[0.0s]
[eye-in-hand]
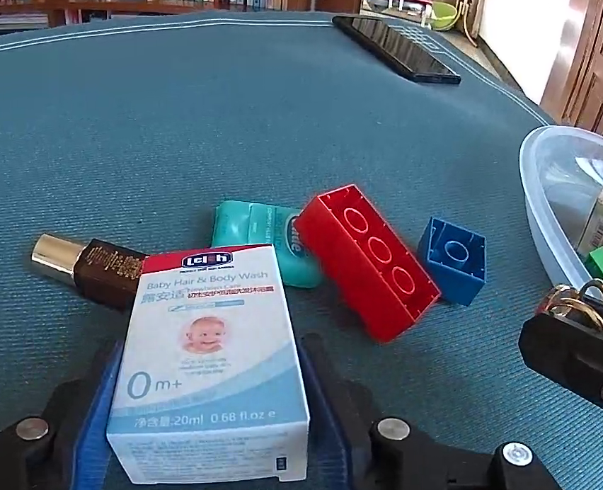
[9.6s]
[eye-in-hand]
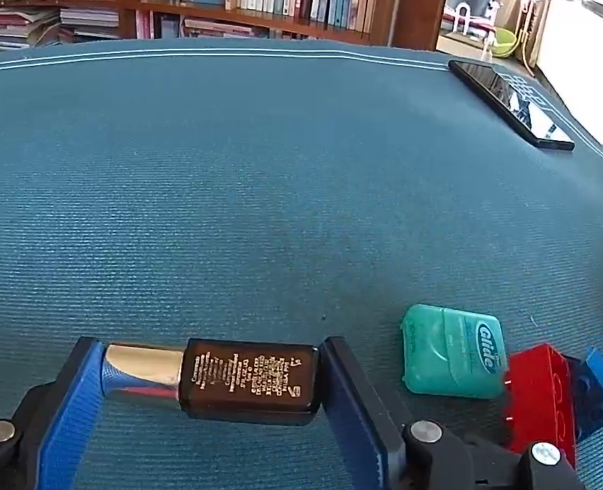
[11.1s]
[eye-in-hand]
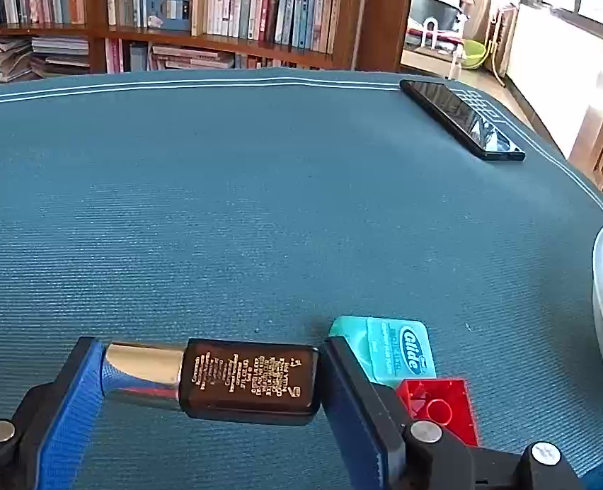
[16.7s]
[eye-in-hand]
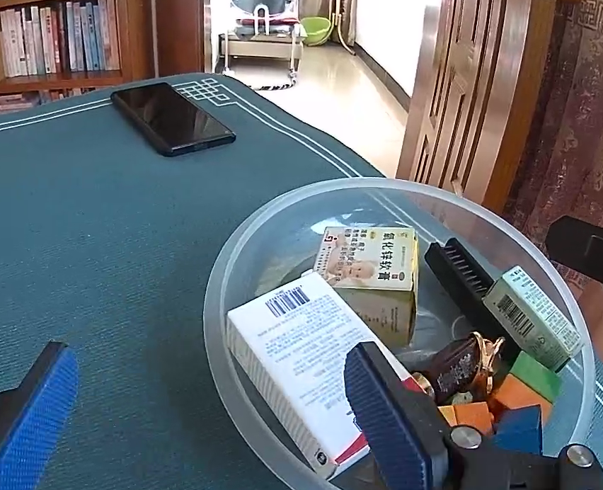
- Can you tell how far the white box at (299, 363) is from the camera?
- 15.6 cm
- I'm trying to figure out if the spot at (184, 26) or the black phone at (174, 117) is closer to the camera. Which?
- the black phone at (174, 117)
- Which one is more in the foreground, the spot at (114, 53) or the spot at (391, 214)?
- the spot at (391, 214)
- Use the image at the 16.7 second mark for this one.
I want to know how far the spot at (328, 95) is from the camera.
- 295.5 cm
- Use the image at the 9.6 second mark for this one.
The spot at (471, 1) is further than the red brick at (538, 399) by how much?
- 226.8 cm
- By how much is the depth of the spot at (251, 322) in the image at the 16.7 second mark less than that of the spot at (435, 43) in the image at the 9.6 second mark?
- 100.8 cm
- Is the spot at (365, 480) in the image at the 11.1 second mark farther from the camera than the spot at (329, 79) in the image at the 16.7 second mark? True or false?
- false
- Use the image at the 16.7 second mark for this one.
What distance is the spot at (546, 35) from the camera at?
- 48.8 cm
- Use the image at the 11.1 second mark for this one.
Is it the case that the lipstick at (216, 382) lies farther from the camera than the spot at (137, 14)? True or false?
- false
